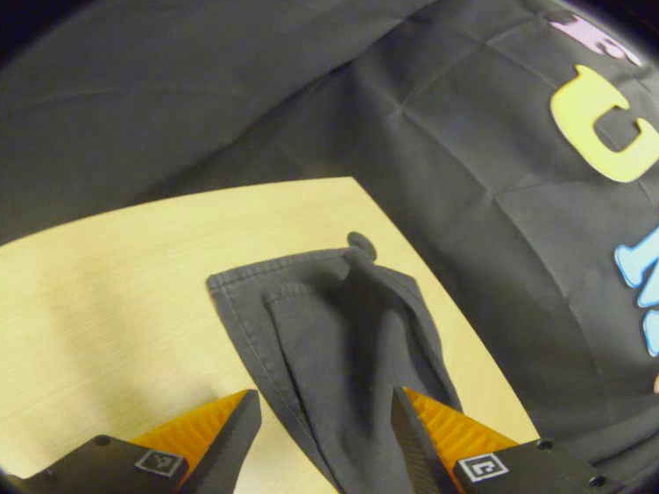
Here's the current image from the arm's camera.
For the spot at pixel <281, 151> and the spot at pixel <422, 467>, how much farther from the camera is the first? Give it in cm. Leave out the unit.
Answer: 109.5
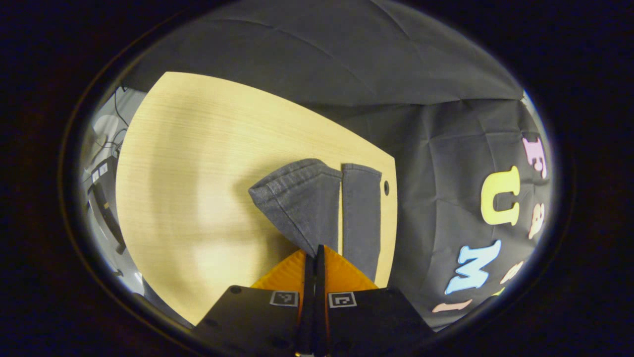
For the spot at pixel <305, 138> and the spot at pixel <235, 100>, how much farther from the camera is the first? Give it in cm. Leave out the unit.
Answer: 10.5
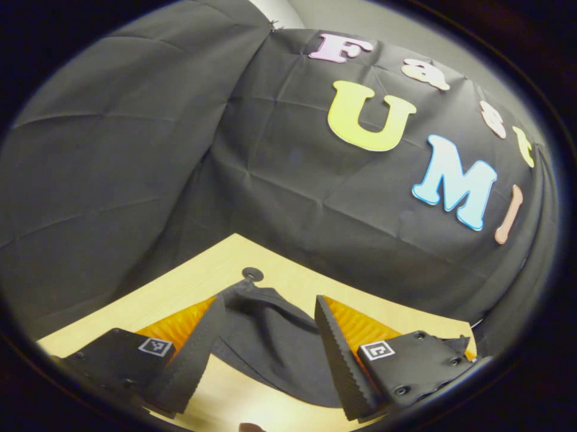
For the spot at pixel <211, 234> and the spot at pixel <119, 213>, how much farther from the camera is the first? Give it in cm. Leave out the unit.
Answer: 50.0
